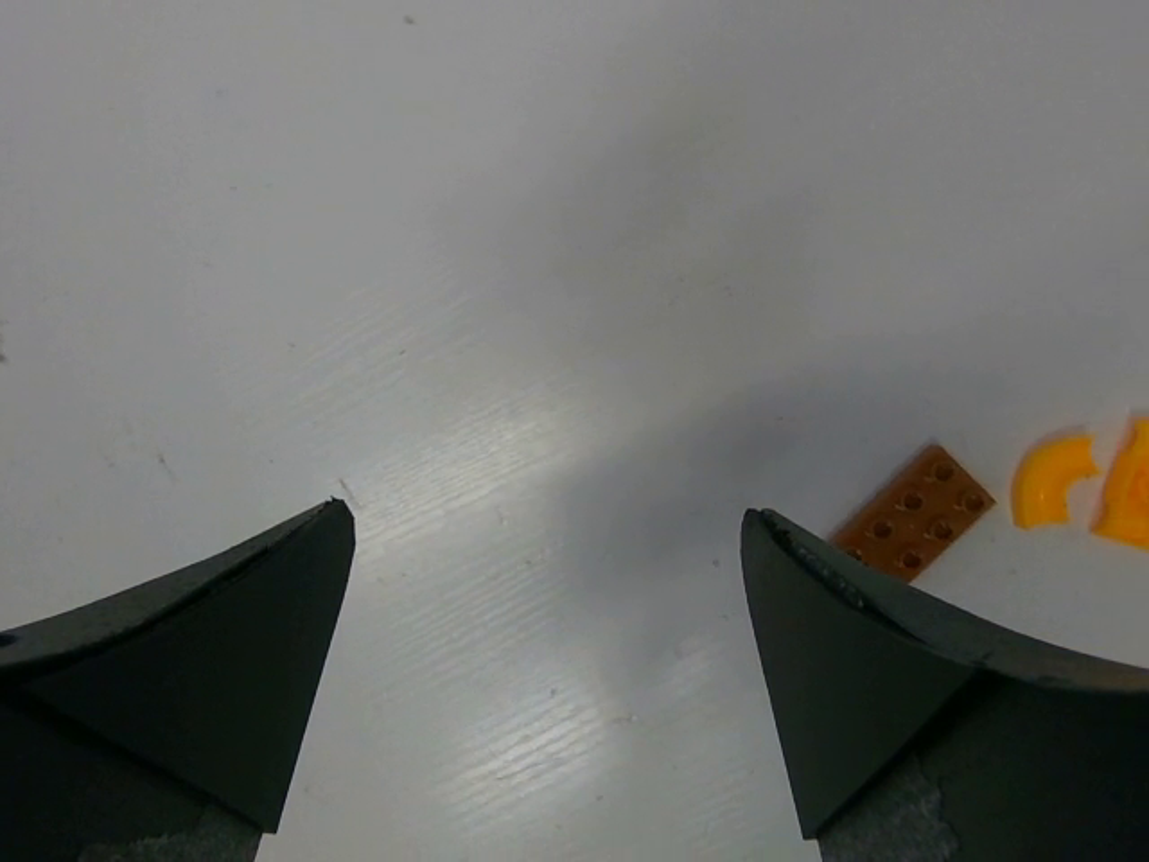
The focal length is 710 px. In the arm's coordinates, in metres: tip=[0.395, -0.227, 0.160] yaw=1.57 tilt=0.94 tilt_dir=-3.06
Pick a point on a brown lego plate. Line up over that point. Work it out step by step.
Brown lego plate: at (930, 501)
Where the gripper would land: (599, 496)
Offset right in the image ~ 0.131 m
Offset up in the image ~ 0.000 m
Image right, in the arm's axes = (cos(yaw), sin(yaw)) = (cos(1.57), sin(1.57)) = (0.001, 1.000)
Image up, in the arm's axes = (-sin(yaw), cos(yaw)) = (-1.000, 0.001)
Move = offset right * image right + offset up * image up = 0.131 * (0.001, 1.000) + 0.000 * (-1.000, 0.001) = (0.000, 0.131) m
Goal = tip + move = (0.395, -0.227) + (0.000, 0.131) = (0.395, -0.096) m
Distance to move = sqrt(0.000**2 + 0.131**2) = 0.131 m
Already lined up (within 0.02 m)? 0.131 >= 0.02, so no
